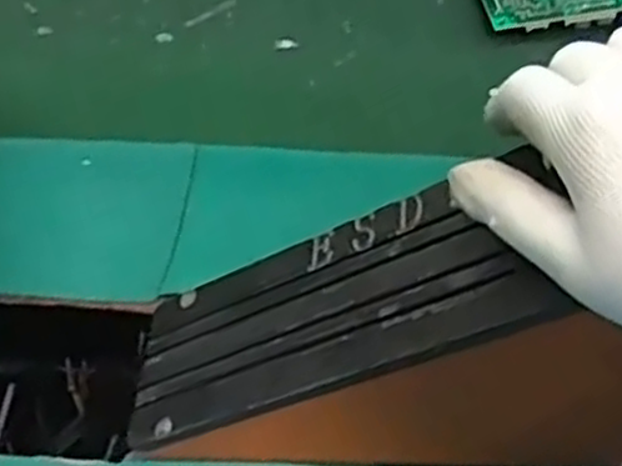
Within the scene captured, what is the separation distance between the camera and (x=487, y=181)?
0.303m

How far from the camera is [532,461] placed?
43.0cm

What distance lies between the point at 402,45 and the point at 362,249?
0.829ft

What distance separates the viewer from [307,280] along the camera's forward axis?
393 mm

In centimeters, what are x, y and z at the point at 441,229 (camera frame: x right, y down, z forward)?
(5.2, -0.1, 35.5)

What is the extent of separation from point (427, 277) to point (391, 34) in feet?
0.961

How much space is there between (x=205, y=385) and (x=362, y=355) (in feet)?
0.294

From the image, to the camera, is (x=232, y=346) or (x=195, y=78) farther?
(x=195, y=78)

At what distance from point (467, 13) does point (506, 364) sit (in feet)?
0.917

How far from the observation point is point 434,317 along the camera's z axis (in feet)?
1.100

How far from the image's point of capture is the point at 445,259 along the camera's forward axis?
1.139ft

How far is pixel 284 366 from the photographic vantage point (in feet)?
1.241

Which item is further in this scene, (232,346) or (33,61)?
(33,61)

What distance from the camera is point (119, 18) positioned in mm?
618

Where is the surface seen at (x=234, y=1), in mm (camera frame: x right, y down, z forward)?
(-53, -161, 629)

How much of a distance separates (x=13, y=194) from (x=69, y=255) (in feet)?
0.173

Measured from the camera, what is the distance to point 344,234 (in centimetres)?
39.4

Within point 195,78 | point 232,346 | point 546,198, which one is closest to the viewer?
point 546,198

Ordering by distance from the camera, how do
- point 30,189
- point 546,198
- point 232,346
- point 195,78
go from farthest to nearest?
1. point 195,78
2. point 30,189
3. point 232,346
4. point 546,198

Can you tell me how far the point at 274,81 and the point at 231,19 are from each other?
0.071m

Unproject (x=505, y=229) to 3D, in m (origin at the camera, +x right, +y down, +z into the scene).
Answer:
(0.064, -0.001, 0.294)

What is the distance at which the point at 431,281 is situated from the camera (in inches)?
13.66

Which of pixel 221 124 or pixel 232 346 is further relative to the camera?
pixel 221 124
